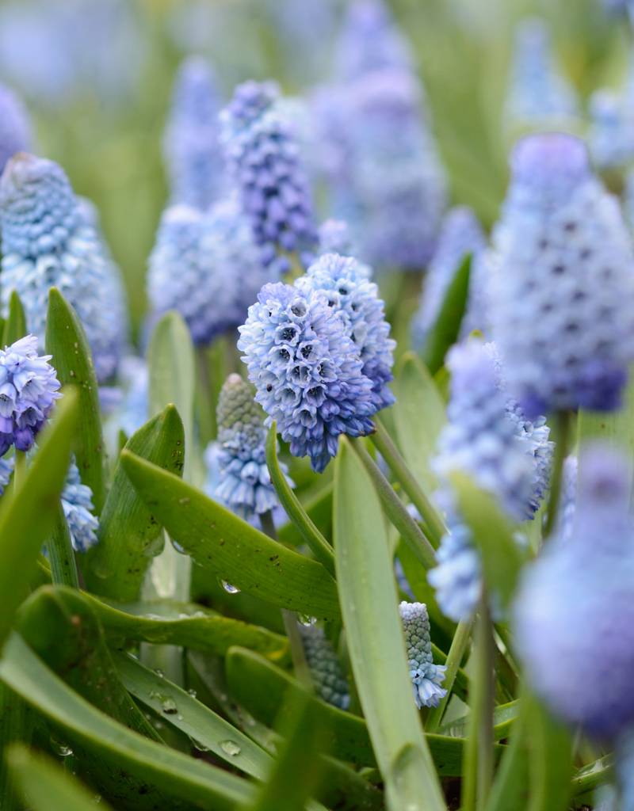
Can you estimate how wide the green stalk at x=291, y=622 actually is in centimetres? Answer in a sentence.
The width across the green stalk at x=291, y=622 works out to 0.3cm.
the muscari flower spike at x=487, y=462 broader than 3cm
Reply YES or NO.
NO.
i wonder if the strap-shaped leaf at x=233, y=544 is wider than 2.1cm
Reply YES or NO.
NO.
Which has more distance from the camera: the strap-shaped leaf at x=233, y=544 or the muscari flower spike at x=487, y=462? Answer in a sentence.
Of the muscari flower spike at x=487, y=462 and the strap-shaped leaf at x=233, y=544, the camera is farther from the strap-shaped leaf.
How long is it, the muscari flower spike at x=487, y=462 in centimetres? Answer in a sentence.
The estimated length of the muscari flower spike at x=487, y=462 is 4.3cm.
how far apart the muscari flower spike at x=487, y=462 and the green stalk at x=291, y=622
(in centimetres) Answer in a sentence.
The distance of the muscari flower spike at x=487, y=462 from the green stalk at x=291, y=622 is about 8.8cm.
